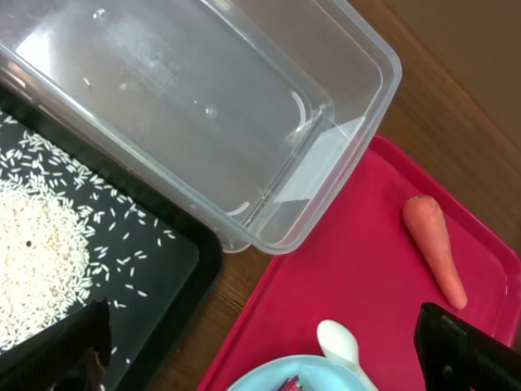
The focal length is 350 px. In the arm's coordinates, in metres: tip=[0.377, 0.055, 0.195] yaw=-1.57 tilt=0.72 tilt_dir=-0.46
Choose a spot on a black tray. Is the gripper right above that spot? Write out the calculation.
Black tray: pixel (176, 273)
Going straight down, the gripper lands at: (170, 278)
Offset right in the image ≈ 0.004 m
Offset up in the image ≈ 0.005 m
Image right, in the arm's axes = (cos(yaw), sin(yaw)) = (cos(-1.57), sin(-1.57)) = (0.001, -1.000)
Image up, in the arm's axes = (-sin(yaw), cos(yaw)) = (1.000, 0.001)
Move = offset right · image right + offset up · image up = 0.004 · (0.001, -1.000) + 0.005 · (1.000, 0.001) = (0.005, -0.004) m
Goal = tip + move = (0.377, 0.055) + (0.005, -0.004) = (0.382, 0.051) m
Length of the move = √(0.005² + (-0.004)²) = 0.006 m
Lined up (within 0.02 m)? 0.006 < 0.02, so yes
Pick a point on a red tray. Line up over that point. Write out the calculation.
Red tray: pixel (355, 280)
Going straight down, the gripper lands at: (170, 278)
Offset right in the image ≈ 0.177 m
Offset up in the image ≈ -0.004 m
Image right, in the arm's axes = (cos(yaw), sin(yaw)) = (cos(-1.57), sin(-1.57)) = (0.001, -1.000)
Image up, in the arm's axes = (-sin(yaw), cos(yaw)) = (1.000, 0.001)
Move = offset right · image right + offset up · image up = 0.177 · (0.001, -1.000) + (-0.004) · (1.000, 0.001) = (-0.004, -0.177) m
Goal = tip + move = (0.377, 0.055) + (-0.004, -0.177) = (0.373, -0.122) m
Length of the move = √((-0.004)² + (-0.177)²) = 0.177 m
Lined up before moving (within 0.02 m)? 0.177 ≥ 0.02, so no
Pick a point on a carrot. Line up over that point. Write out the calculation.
Carrot: pixel (422, 215)
Going straight down, the gripper lands at: (170, 278)
Offset right in the image ≈ 0.235 m
Offset up in the image ≈ 0.060 m
Image right, in the arm's axes = (cos(yaw), sin(yaw)) = (cos(-1.57), sin(-1.57)) = (0.001, -1.000)
Image up, in the arm's axes = (-sin(yaw), cos(yaw)) = (1.000, 0.001)
Move = offset right · image right + offset up · image up = 0.235 · (0.001, -1.000) + 0.060 · (1.000, 0.001) = (0.060, -0.235) m
Goal = tip + move = (0.377, 0.055) + (0.060, -0.235) = (0.437, -0.180) m
Length of the move = √(0.060² + (-0.235)²) = 0.243 m
Lined up before moving (within 0.02 m)? 0.243 ≥ 0.02, so no
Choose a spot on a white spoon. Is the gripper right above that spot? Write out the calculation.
White spoon: pixel (335, 338)
Going straight down, the gripper lands at: (170, 278)
Offset right in the image ≈ 0.148 m
Offset up in the image ≈ -0.055 m
Image right, in the arm's axes = (cos(yaw), sin(yaw)) = (cos(-1.57), sin(-1.57)) = (0.001, -1.000)
Image up, in the arm's axes = (-sin(yaw), cos(yaw)) = (1.000, 0.001)
Move = offset right · image right + offset up · image up = 0.148 · (0.001, -1.000) + (-0.055) · (1.000, 0.001) = (-0.055, -0.148) m
Goal = tip + move = (0.377, 0.055) + (-0.055, -0.148) = (0.322, -0.093) m
Length of the move = √((-0.055)² + (-0.148)²) = 0.158 m
Lined up (within 0.02 m)? 0.158 ≥ 0.02, so no
